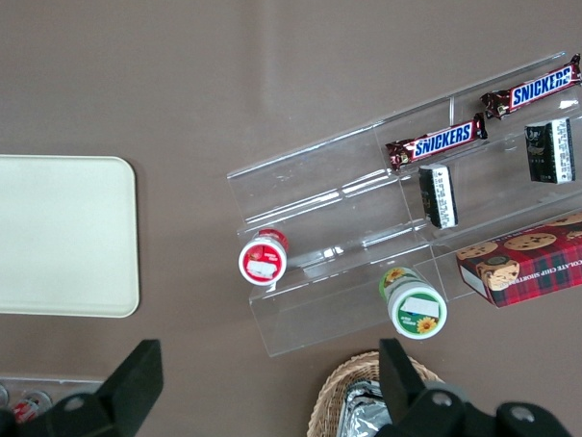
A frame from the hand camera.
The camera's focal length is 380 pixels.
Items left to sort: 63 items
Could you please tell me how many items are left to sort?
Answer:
63 items
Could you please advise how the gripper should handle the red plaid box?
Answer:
Grip it gently by its sides so the cardboard isn't crushed.
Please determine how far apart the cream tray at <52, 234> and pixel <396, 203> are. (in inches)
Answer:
Around 21.4 inches
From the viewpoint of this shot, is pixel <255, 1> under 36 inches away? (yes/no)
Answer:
Yes
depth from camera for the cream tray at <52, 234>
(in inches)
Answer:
Around 24.5 inches
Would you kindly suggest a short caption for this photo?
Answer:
Snacks and tubs around a clear rack
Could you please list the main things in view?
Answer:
Pale tray, clear rack, candy bars, black packets, white tubs, cookie box, wicker basket, silver packet, cans, gripper
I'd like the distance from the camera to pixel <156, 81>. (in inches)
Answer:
Around 22.4 inches
